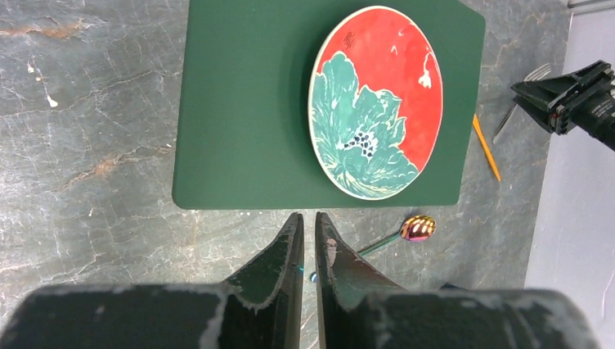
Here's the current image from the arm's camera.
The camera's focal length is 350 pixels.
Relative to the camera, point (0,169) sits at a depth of 0.243 m.
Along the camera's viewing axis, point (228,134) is 0.333 m out.
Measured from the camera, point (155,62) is 0.288 m away.
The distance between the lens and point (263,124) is 0.351 m.
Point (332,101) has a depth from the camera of 0.379 m.
